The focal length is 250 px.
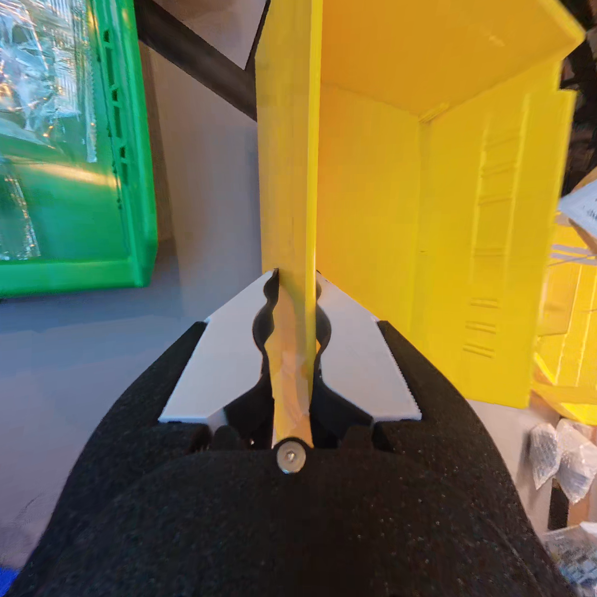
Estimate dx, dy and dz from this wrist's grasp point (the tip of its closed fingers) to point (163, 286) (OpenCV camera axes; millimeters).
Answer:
(-99, 6, 31)

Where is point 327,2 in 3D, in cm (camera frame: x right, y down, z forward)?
(1.7, -17.1, 14.5)

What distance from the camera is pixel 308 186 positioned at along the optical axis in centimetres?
10.0

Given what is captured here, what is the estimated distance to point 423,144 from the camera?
0.23 m

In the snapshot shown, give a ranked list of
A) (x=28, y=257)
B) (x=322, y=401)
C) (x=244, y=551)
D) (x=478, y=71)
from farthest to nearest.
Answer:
(x=478, y=71) > (x=28, y=257) > (x=322, y=401) > (x=244, y=551)

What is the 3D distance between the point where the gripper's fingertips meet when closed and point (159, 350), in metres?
0.12

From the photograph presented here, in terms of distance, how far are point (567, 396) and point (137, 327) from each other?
0.72 m

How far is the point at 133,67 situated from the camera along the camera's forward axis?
0.09 meters

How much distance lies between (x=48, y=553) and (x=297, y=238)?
0.352 ft

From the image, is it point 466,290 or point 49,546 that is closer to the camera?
point 49,546

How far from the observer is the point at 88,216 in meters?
0.16

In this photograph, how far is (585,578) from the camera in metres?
0.23

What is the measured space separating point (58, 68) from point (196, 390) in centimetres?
19.5

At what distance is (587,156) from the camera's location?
170.6 cm

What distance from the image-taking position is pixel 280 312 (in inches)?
5.68

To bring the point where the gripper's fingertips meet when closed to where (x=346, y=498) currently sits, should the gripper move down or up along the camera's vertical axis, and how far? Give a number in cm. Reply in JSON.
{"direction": "down", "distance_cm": 5.1}

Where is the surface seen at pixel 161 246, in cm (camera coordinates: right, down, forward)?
(-10.0, -3.8, 18.3)

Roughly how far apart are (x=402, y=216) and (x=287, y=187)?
5.84 inches

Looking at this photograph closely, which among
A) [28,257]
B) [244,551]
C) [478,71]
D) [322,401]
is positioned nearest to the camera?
[244,551]

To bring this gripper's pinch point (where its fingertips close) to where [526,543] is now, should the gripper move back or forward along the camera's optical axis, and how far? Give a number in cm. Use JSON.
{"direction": "back", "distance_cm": 10.9}

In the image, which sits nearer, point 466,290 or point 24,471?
point 24,471

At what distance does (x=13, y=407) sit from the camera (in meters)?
0.14

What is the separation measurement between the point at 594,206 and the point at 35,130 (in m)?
0.35

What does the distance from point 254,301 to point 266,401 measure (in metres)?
0.04

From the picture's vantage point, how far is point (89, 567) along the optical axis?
39 mm

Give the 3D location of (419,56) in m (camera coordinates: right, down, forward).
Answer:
(0.087, -0.174, 0.180)

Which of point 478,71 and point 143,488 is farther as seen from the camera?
point 478,71
